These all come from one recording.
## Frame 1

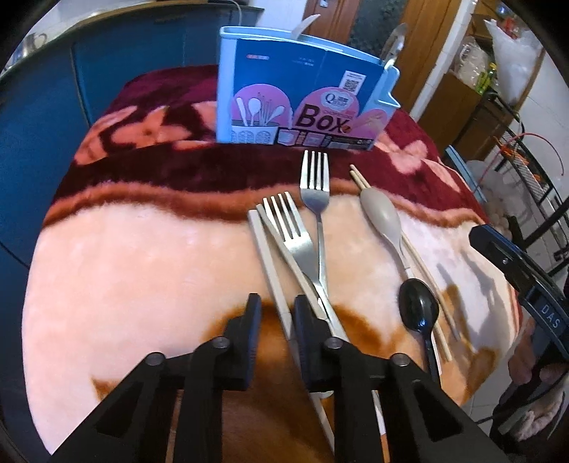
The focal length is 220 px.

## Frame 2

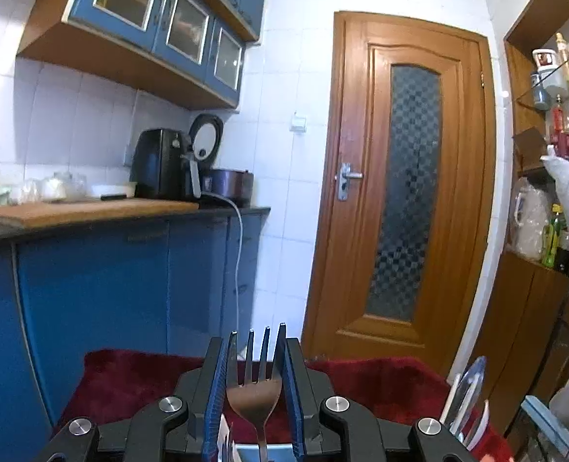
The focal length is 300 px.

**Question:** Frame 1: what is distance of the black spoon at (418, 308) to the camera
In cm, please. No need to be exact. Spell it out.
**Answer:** twelve centimetres

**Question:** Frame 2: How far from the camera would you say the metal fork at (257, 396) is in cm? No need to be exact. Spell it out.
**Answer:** ten centimetres

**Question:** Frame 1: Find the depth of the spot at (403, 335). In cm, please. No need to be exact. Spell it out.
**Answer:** thirteen centimetres

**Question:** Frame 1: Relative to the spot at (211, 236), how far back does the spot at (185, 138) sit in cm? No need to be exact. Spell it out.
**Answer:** seven centimetres

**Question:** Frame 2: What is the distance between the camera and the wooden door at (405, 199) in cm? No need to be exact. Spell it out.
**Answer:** one hundred thirty-six centimetres

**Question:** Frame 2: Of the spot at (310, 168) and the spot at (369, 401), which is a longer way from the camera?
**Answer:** the spot at (310, 168)

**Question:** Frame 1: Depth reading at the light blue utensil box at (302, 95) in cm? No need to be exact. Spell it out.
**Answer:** fifteen centimetres

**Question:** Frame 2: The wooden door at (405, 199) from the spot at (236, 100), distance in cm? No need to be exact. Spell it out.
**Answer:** one hundred one centimetres

